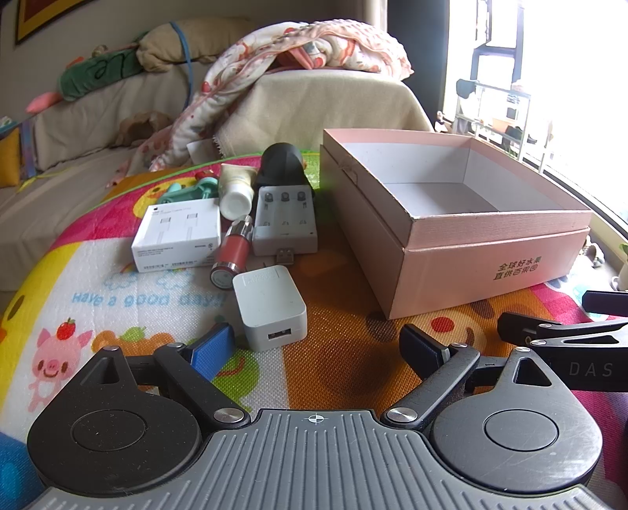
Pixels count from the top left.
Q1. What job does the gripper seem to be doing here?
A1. It seems to be about to pick up the small items and put them in the empty box.

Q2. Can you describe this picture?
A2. A black and grey gripper faces a table with a colorful cartoon-print cloth, where small items sit beside an open box, with a covered sofa and a bright window behind.

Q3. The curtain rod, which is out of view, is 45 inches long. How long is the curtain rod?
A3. The curtain rod is 45 inches long.

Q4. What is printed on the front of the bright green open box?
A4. The open box is pink, not green, and it has Chinese characters printed on its front.

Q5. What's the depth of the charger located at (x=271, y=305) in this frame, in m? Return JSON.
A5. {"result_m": 0.150}

